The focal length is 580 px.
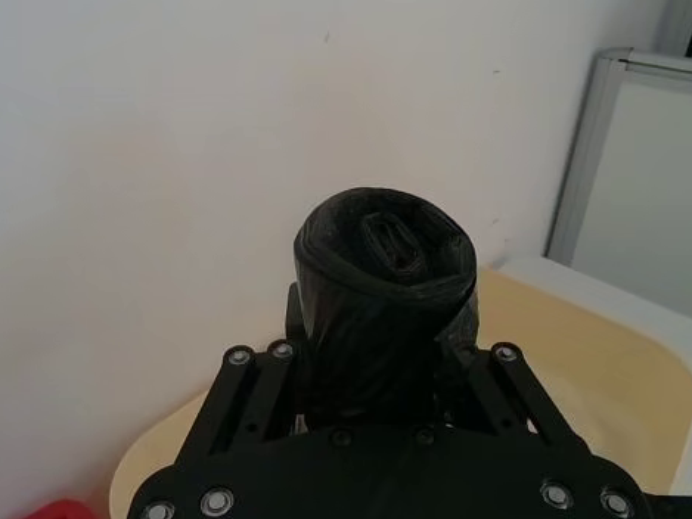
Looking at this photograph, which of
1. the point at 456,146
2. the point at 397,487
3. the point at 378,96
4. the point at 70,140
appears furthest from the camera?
the point at 456,146

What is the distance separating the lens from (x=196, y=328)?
36.6cm

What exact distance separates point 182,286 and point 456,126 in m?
0.282

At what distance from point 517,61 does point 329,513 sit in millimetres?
519

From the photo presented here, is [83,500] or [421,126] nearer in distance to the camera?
[83,500]

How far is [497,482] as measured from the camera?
0.351 ft

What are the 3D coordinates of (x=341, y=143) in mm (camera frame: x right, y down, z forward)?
(-3, -80, 401)

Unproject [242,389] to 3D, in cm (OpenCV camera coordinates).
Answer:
(-2.6, 3.3, 14.6)

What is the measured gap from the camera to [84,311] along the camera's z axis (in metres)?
0.297

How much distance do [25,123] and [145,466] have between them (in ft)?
0.701

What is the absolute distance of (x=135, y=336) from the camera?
12.92 inches

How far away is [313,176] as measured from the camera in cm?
39.5

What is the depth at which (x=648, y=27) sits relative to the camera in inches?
30.93

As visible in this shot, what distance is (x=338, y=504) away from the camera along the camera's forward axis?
104mm

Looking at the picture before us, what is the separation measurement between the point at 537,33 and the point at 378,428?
20.57 inches

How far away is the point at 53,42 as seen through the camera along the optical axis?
0.785 feet

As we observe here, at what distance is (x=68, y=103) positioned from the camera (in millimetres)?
254

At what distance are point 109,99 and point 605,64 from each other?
587 millimetres

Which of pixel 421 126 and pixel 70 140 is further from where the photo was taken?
pixel 421 126

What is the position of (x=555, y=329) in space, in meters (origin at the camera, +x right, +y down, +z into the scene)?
(0.172, 0.057, 0.475)

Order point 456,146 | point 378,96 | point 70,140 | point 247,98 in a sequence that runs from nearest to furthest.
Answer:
point 70,140
point 247,98
point 378,96
point 456,146

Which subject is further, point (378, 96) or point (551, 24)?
point (551, 24)

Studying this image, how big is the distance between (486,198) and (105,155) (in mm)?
411
